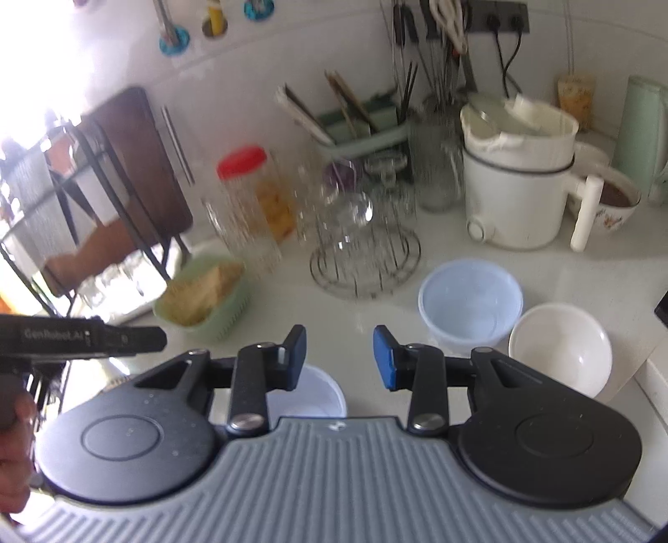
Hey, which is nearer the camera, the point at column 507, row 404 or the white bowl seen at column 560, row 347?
Looking at the point at column 507, row 404 and the white bowl seen at column 560, row 347, what sits nearer the lens is the point at column 507, row 404.

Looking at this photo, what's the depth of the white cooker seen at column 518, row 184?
The distance from the camera to the white cooker seen at column 518, row 184 comes out to 334 millimetres.

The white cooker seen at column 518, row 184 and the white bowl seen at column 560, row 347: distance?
As the crow flies, the white cooker seen at column 518, row 184 to the white bowl seen at column 560, row 347 is 206 millimetres.

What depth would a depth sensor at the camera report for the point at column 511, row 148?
The z-distance from the camera to the point at column 511, row 148 is 306 millimetres.

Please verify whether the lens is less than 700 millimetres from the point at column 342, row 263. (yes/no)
yes

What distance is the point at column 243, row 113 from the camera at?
The point at column 243, row 113 appears at a camera distance of 502 millimetres.

